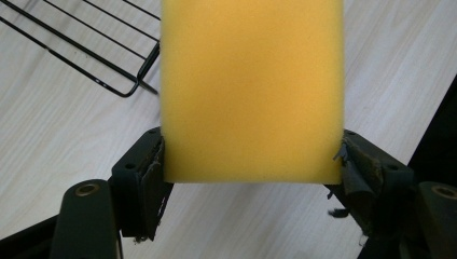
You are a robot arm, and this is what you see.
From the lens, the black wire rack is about 23.4 cm away.
